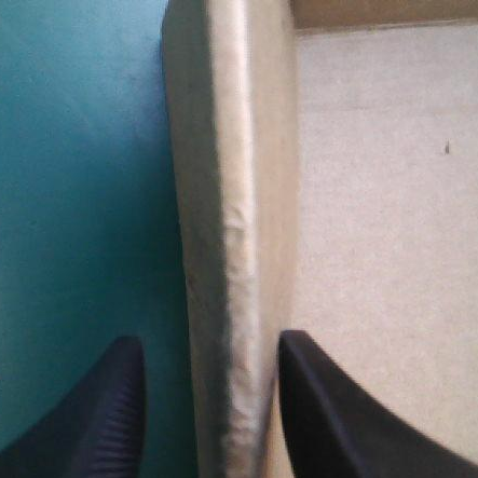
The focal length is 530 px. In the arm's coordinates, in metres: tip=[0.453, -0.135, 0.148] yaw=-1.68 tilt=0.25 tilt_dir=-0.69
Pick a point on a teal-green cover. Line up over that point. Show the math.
Teal-green cover: at (23, 242)
Where the gripper would land: (212, 372)
Error right in the image ≈ -0.053 m
Error up in the image ≈ 0.021 m
Image right, in the arm's axes = (cos(yaw), sin(yaw)) = (cos(-1.68), sin(-1.68)) = (-0.109, -0.994)
Image up, in the arm's axes = (-sin(yaw), cos(yaw)) = (0.994, -0.109)
Move = error right × image right + error up × image up = -0.053 × (-0.109, -0.994) + 0.021 × (0.994, -0.109) = (0.027, 0.050) m
New position = tip + move = (0.453, -0.135) + (0.027, 0.050) = (0.480, -0.085) m
Length of the move = √(0.027² + 0.050²) = 0.057 m
Lined up before moving (within 0.02 m)? 0.057 ≥ 0.02, so no
